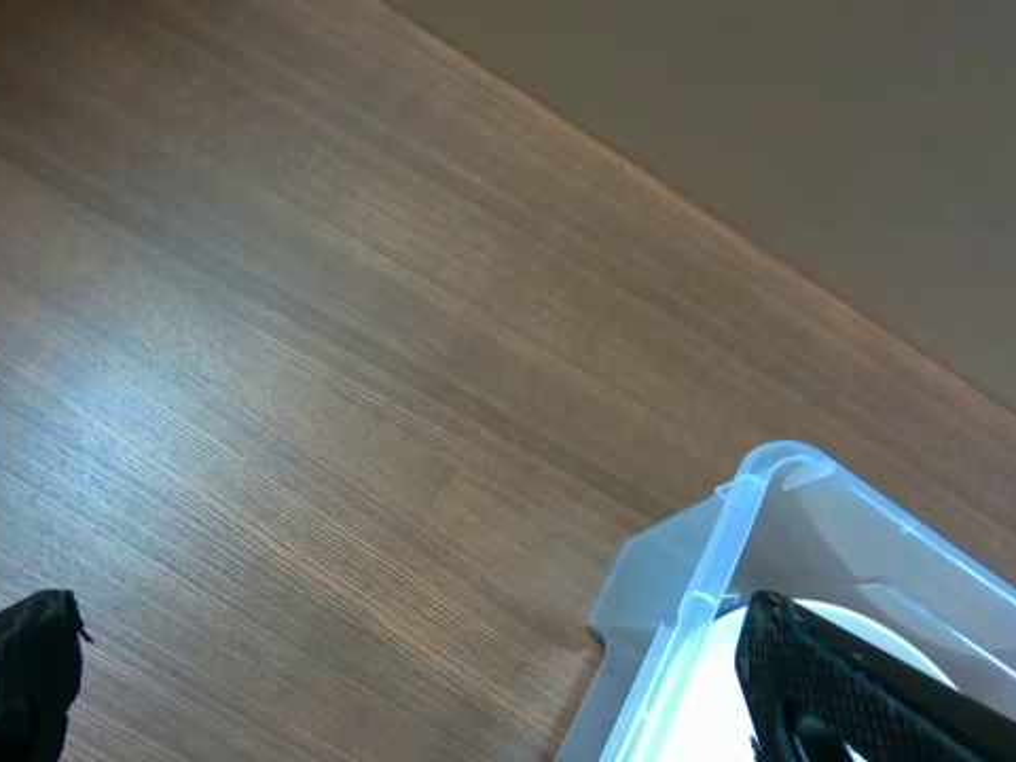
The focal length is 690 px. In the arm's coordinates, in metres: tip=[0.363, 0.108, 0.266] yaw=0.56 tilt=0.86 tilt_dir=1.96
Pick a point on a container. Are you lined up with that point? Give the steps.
Container: at (809, 509)
Where the gripper would land if lowered straight down: (301, 648)
Offset right in the image ≈ 0.207 m
Offset up in the image ≈ 0.058 m
Image right, in the arm's axes = (cos(yaw), sin(yaw)) = (cos(0.56), sin(0.56)) = (0.847, 0.531)
Image up, in the arm's axes = (-sin(yaw), cos(yaw)) = (-0.531, 0.847)
Move = offset right × image right + offset up × image up = 0.207 × (0.847, 0.531) + 0.058 × (-0.531, 0.847) = (0.145, 0.159) m
Goal = tip + move = (0.363, 0.108) + (0.145, 0.159) = (0.508, 0.267) m
Distance to move = √(0.145² + 0.159²) = 0.215 m
Lined up (within 0.02 m)? 0.215 ≥ 0.02, so no
